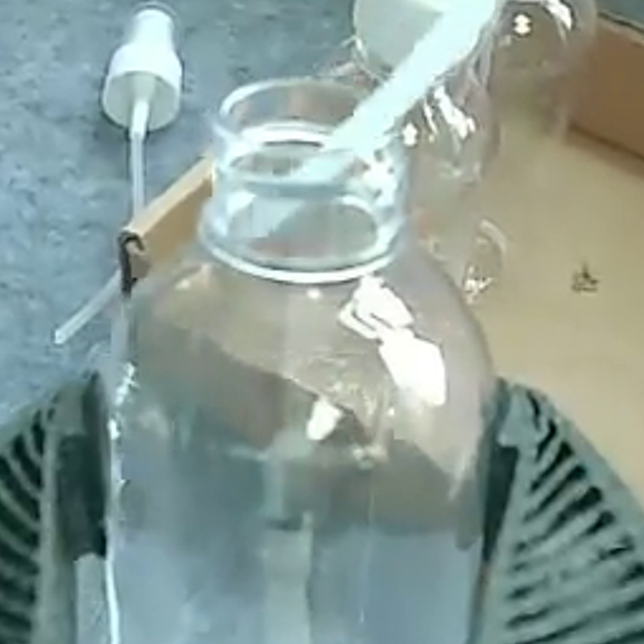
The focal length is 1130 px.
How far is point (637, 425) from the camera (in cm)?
27.7
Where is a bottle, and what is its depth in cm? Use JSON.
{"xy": [301, 387], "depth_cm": 10.3}
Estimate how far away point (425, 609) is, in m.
0.12
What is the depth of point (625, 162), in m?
0.34
